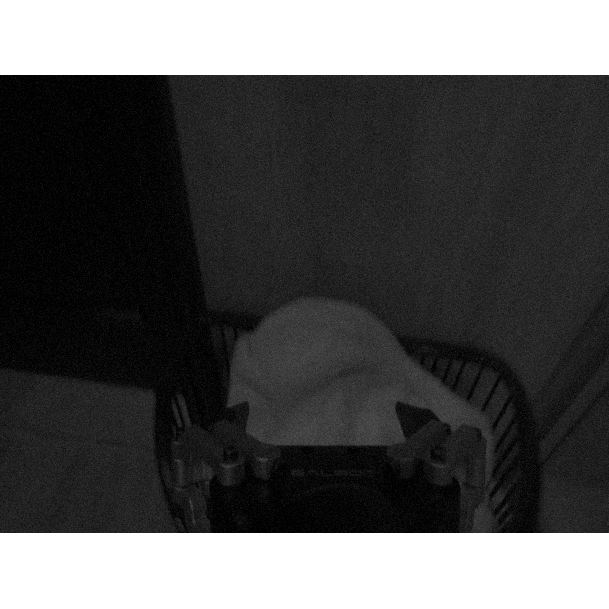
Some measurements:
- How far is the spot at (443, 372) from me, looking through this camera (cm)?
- 37.6 cm.
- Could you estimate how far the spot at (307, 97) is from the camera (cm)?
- 25.6 cm.
